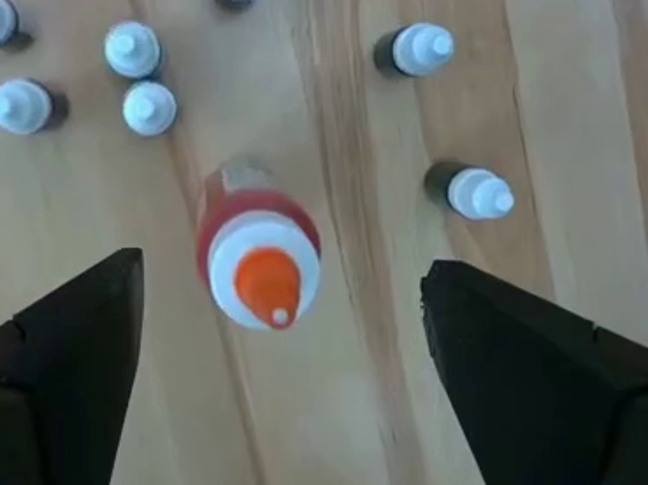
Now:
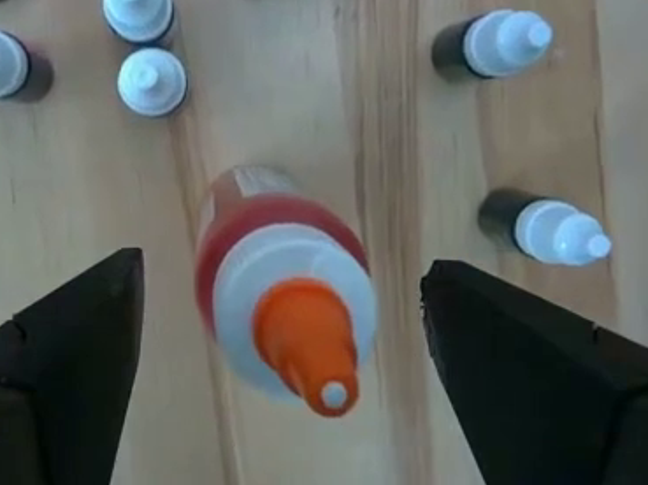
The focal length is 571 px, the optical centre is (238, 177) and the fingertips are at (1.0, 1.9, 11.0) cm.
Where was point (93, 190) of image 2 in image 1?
[111, 198]
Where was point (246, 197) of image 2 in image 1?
[228, 193]
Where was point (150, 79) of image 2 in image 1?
[149, 112]
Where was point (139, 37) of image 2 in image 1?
[136, 74]
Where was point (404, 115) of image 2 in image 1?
[356, 108]
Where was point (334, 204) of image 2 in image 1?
[297, 190]
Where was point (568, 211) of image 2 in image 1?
[484, 176]
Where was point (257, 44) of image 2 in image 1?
[230, 64]
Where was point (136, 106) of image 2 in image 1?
[139, 129]
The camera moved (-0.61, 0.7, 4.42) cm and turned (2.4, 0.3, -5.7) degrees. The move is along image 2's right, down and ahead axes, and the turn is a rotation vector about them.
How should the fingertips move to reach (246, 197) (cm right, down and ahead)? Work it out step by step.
Same point in image 1: (228, 193)
Lens distortion: small
With the camera's turn undone = (228, 193) rotated by (-2.4, -0.3, 5.7) degrees = (222, 216)
Shift in x = 222 - 246 = -24 px
Pixels from centre = 222 - 238 = -16 px
Depth = (focal length × move right - pixels from centre × move ahead) / shift = (571 × (-0.61) - (-16) × 4.42) / (-24) = (-348.31 - (-70.72)) / (-24) = -277.59 / (-24) = 11.6 cm
Right of the camera = (x - centre x) × depth / focal length = (246 - 238) × 11.6 / 571 = 0.2 cm
Down from the camera = (y - centre y) × depth / focal length = (197 - 177) × 11.6 / 571 = 0.4 cm
Offset = (right, down, depth) - fingertips = (0.2, 0.4, 11.6) - (1.0, 1.9, 11.0) = (-0.8, -1.5, 0.6) cm
Between the fingers? maybe
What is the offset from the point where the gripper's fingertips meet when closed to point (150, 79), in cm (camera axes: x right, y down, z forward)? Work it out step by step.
Same point in image 1: (149, 112)
Lens distortion: small
With the camera's turn undone = (149, 112) rotated by (-2.4, -0.3, 5.7) degrees = (152, 127)
Shift in y = 127 - 79 = 48 px
Pixels from centre = 127 - 177 = -50 px
Depth = (focal length × move down - pixels from centre × move ahead) / shift = (571 × 0.7 - (-50) × 4.42) / 48 = (399.7 - (-221)) / 48 = 620.7 / 48 = 12.9 cm
Right of the camera = (x - centre x) × depth / focal length = (150 - 238) × 12.9 / 571 = -2.0 cm
Down from the camera = (y - centre y) × depth / focal length = (79 - 177) × 12.9 / 571 = -2.2 cm
Offset = (right, down, depth) - fingertips = (-2.0, -2.2, 12.9) - (1.0, 1.9, 11.0) = (-3.0, -4.1, 1.9) cm
Between the fingers? no
